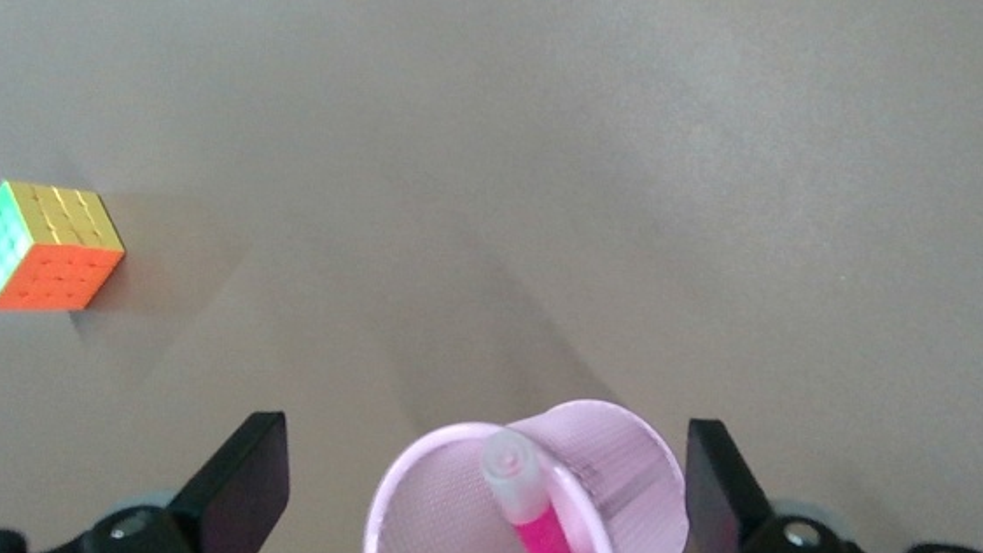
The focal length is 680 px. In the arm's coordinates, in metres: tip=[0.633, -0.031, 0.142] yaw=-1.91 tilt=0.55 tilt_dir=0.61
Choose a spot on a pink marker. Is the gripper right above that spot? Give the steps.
Pink marker: at (537, 522)
Going straight down, the gripper lands at: (653, 412)
Gap right in the picture ≈ -0.018 m
Gap up in the picture ≈ -0.028 m
Picture right, in the arm's axes = (cos(yaw), sin(yaw)) = (cos(-1.91), sin(-1.91)) = (-0.333, -0.943)
Picture up, in the arm's axes = (-sin(yaw), cos(yaw)) = (0.943, -0.333)
Move = gap right × picture right + gap up × picture up = -0.018 × (-0.333, -0.943) + (-0.028) × (0.943, -0.333) = (-0.020, 0.026) m
New position = tip + move = (0.633, -0.031) + (-0.020, 0.026) = (0.613, -0.005) m
Length of the move = √((-0.020)² + 0.026²) = 0.033 m
Lined up (within 0.02 m)? 0.033 ≥ 0.02, so no
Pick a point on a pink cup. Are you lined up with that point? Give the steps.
Pink cup: at (639, 466)
Going straight down, the gripper lands at: (653, 412)
Gap right in the picture ≈ 0.004 m
Gap up in the picture ≈ -0.017 m
Picture right, in the arm's axes = (cos(yaw), sin(yaw)) = (cos(-1.91), sin(-1.91)) = (-0.333, -0.943)
Picture up, in the arm's axes = (-sin(yaw), cos(yaw)) = (0.943, -0.333)
Move = gap right × picture right + gap up × picture up = 0.004 × (-0.333, -0.943) + (-0.017) × (0.943, -0.333) = (-0.017, 0.002) m
New position = tip + move = (0.633, -0.031) + (-0.017, 0.002) = (0.616, -0.029) m
Length of the move = √((-0.017)² + 0.002²) = 0.017 m
Lined up (within 0.02 m)? 0.017 < 0.02, so yes
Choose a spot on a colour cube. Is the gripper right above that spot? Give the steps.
Colour cube: at (44, 242)
Going straight down, the gripper lands at: (653, 412)
Gap right in the picture ≈ -0.364 m
Gap up in the picture ≈ 0.096 m
Picture right, in the arm's axes = (cos(yaw), sin(yaw)) = (cos(-1.91), sin(-1.91)) = (-0.333, -0.943)
Picture up, in the arm's axes = (-sin(yaw), cos(yaw)) = (0.943, -0.333)
Move = gap right × picture right + gap up × picture up = -0.364 × (-0.333, -0.943) + 0.096 × (0.943, -0.333) = (0.212, 0.311) m
New position = tip + move = (0.633, -0.031) + (0.212, 0.311) = (0.845, 0.280) m
Length of the move = √(0.212² + 0.311²) = 0.376 m
Lined up (within 0.02 m)? 0.376 ≥ 0.02, so no
